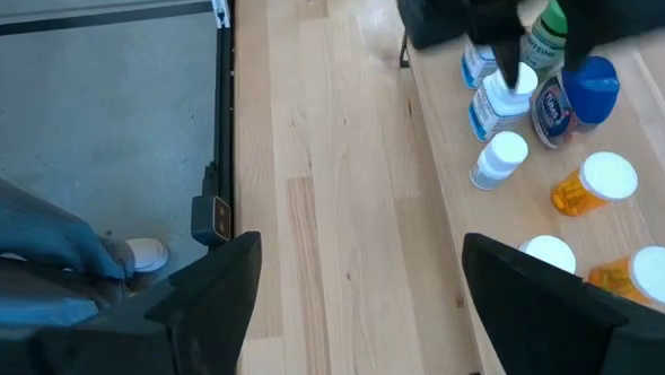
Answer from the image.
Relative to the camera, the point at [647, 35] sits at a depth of 6 inches.
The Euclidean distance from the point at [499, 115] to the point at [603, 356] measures 14 inches.
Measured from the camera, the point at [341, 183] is 18 inches away.
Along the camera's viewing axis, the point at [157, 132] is 58 inches out.
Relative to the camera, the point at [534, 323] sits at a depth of 3 inches.
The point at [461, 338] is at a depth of 15 inches.
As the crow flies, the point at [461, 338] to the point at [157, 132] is 56 inches.
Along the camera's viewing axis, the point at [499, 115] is 14 inches out.
